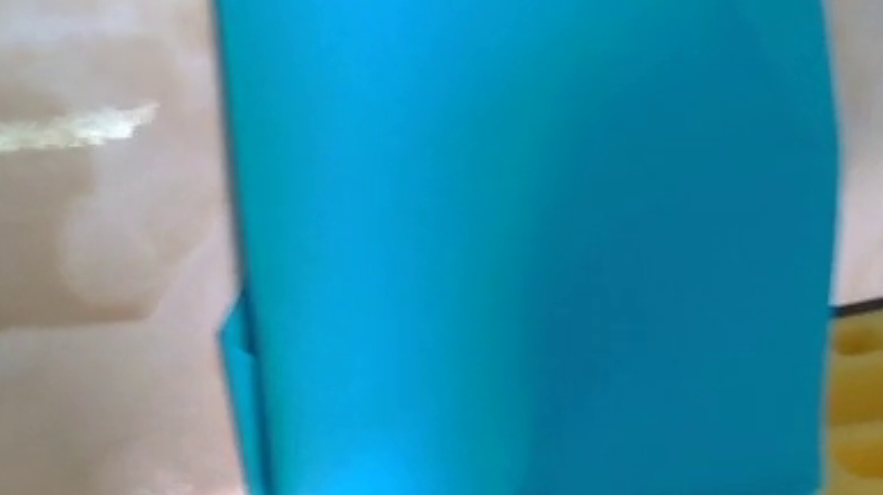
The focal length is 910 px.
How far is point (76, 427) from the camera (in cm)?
9.5
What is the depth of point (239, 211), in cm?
10.4
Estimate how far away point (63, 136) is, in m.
0.088
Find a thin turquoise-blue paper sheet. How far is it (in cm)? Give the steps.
Location: (432, 370)
Edges: (228, 360), (824, 333)
Apparent size = sqrt((824 - 228)^2 + (360 - 333)^2) = 597 px
Physical size: about 7.7 cm
Distance from the camera = focal length * physical size / apparent size = 910 * 7.7 / 597 = 11.7 cm
